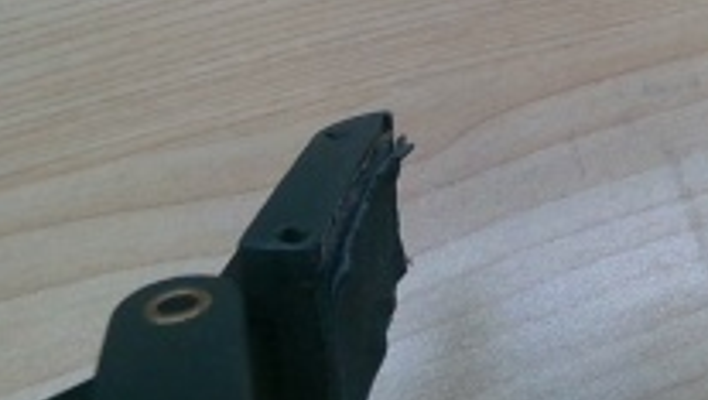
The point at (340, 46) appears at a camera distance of 17.3 centimeters.
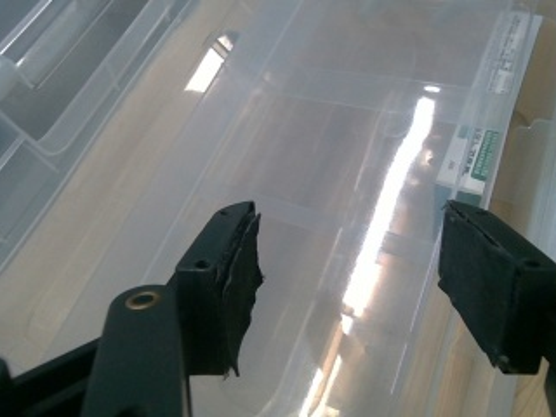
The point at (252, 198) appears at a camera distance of 35.5 centimeters.
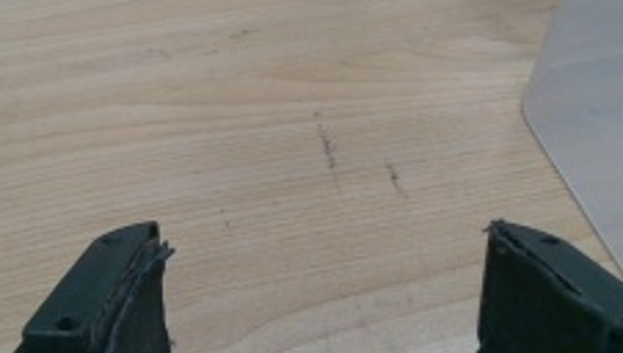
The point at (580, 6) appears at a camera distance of 20.3 centimeters.
